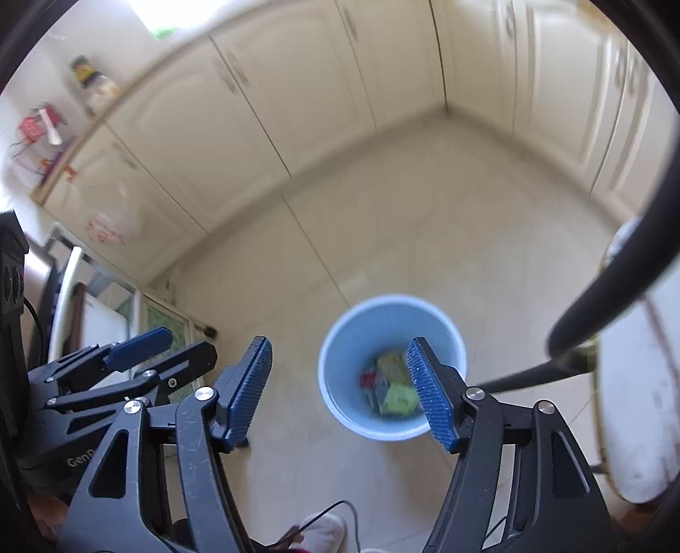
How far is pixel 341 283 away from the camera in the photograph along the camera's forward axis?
0.787m

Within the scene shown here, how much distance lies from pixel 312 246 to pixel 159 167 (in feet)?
2.018

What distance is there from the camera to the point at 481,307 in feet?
2.025

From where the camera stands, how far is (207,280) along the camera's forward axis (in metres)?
0.969

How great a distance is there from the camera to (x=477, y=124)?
3.029ft

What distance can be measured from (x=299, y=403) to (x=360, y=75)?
1099 millimetres

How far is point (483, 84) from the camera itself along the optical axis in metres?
0.710

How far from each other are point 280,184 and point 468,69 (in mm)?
926

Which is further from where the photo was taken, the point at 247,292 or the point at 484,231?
the point at 247,292

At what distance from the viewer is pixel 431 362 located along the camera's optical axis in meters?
0.104

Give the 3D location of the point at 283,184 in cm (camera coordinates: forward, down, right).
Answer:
(100.5, -36.0, -21.7)

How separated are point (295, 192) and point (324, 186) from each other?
0.132 metres

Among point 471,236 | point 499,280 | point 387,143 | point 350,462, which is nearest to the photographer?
point 350,462

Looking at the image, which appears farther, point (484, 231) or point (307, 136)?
point (307, 136)

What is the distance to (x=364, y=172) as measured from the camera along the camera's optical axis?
3.292 feet

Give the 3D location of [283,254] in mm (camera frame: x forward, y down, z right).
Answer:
(912, -68, -188)

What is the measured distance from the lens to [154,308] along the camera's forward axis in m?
0.639
